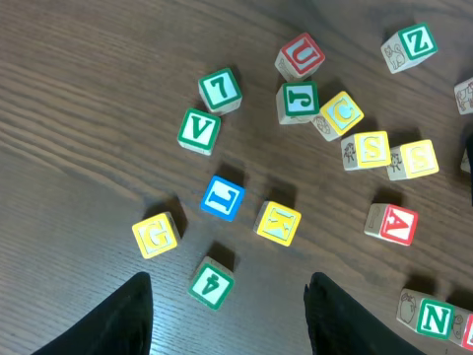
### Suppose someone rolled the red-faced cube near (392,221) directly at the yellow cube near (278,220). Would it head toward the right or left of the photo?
Left

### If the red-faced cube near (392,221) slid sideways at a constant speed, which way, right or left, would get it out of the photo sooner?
Right

